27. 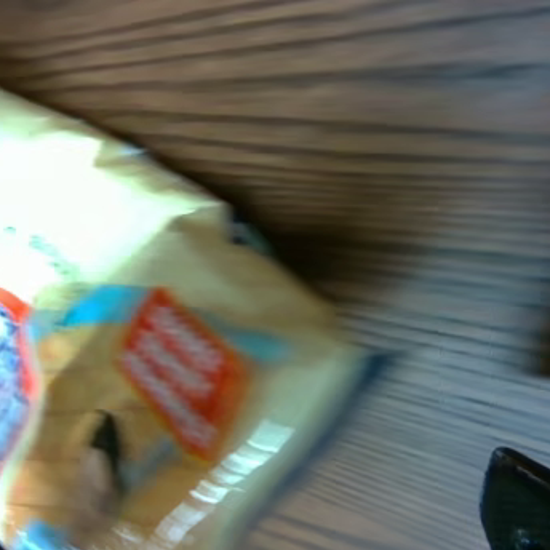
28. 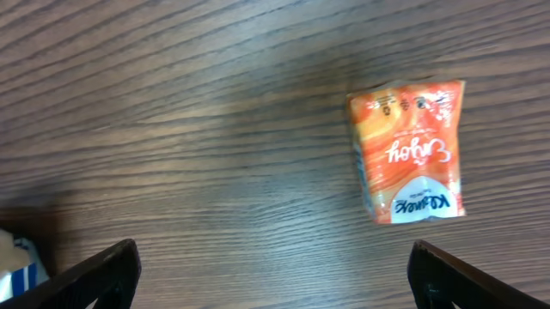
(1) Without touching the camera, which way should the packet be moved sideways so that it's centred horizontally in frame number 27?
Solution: right
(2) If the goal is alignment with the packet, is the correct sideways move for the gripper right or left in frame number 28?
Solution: right
